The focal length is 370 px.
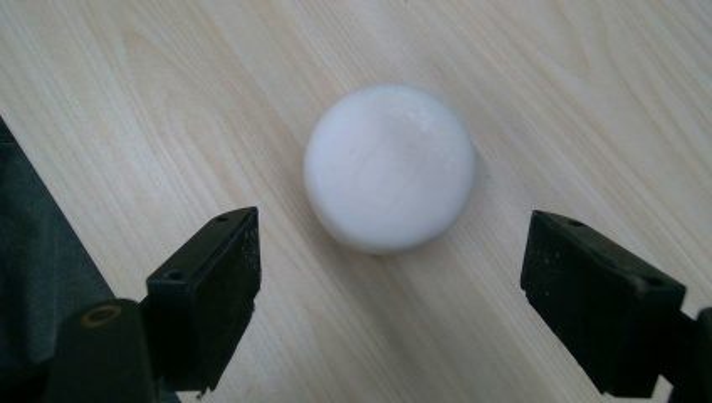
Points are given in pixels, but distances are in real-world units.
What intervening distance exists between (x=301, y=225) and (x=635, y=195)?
0.510 ft

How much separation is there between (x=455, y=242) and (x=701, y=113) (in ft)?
0.438

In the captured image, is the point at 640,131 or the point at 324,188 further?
the point at 640,131

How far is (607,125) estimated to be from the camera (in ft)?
0.562

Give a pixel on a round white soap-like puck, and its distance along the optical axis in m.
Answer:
(388, 167), 0.131 m

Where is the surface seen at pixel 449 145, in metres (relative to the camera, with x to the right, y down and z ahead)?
(0.034, -0.020, 0.133)

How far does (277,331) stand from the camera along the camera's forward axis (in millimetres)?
161

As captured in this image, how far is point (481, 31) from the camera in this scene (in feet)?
0.571

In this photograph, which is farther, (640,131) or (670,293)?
(640,131)

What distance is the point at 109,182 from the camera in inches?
6.53

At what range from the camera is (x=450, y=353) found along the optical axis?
161mm

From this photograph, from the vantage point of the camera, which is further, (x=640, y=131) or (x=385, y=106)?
(x=640, y=131)

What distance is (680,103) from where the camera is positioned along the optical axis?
0.567ft

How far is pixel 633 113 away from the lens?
0.172 meters

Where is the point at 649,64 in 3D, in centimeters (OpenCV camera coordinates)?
(14.1, -6.6, 17.4)

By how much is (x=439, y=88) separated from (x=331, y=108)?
0.061 metres

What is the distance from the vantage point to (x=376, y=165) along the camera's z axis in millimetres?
131

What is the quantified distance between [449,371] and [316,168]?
107 millimetres
